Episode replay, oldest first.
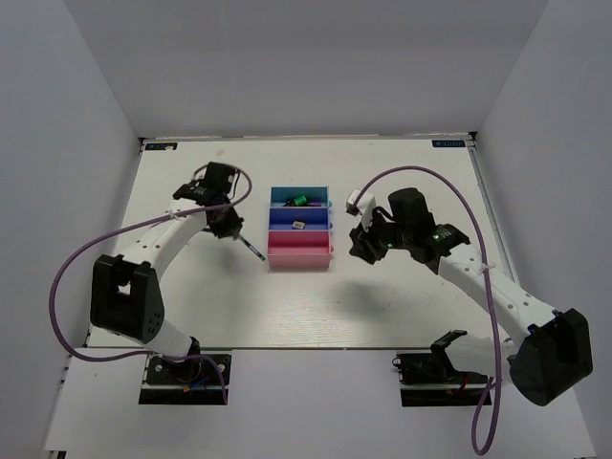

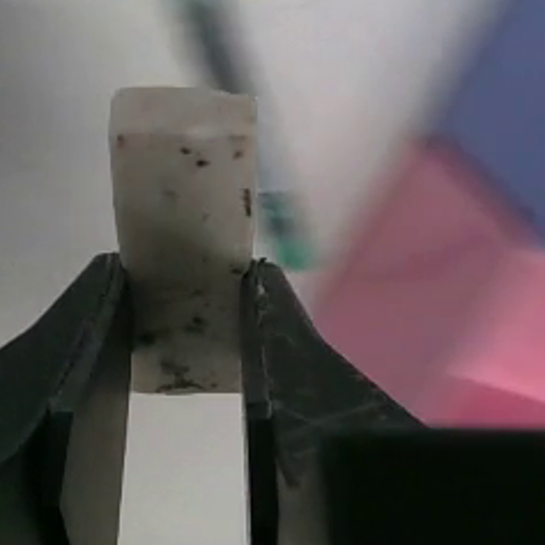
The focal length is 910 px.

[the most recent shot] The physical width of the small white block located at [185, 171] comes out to 19 mm.
